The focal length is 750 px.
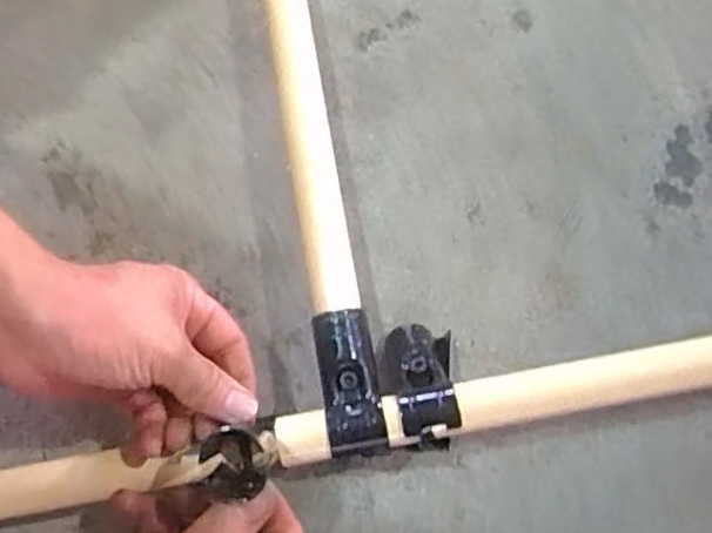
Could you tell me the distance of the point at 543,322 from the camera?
0.488m

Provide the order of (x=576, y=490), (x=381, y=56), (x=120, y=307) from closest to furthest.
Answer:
(x=120, y=307), (x=576, y=490), (x=381, y=56)

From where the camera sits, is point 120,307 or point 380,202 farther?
point 380,202

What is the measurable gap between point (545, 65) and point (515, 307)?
171mm

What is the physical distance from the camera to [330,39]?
519mm

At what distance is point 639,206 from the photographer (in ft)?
1.663

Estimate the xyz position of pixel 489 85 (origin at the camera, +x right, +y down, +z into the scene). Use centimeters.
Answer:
(9.2, -12.5, 51.7)

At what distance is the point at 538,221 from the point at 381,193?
10.7cm

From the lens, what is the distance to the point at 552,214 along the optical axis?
1.647 ft

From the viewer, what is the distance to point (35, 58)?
0.521 meters

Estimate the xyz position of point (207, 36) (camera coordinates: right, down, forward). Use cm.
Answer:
(-10.3, -15.9, 52.0)

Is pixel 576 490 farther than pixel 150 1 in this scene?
No

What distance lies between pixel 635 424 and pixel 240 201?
290mm

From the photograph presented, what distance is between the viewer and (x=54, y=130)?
50.5cm

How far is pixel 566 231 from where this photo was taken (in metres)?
0.500

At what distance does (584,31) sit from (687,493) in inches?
12.45

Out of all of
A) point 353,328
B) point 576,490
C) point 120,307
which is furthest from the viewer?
point 576,490

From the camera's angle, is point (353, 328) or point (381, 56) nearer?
point (353, 328)

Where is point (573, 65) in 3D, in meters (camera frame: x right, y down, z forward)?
(0.151, -0.140, 0.521)

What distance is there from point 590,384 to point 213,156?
27.8 centimetres

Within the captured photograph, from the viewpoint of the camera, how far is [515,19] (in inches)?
20.84

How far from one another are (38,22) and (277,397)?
30.9 cm

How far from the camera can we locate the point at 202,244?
1.606ft
